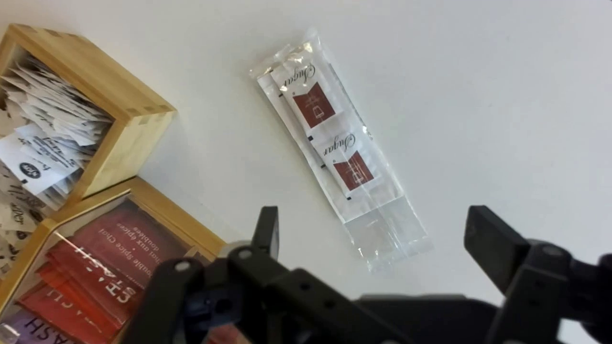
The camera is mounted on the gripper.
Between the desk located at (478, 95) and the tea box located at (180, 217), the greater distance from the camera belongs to the tea box.
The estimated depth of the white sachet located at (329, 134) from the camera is 26.0 centimetres.
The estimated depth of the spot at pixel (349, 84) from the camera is 25.4 centimetres.
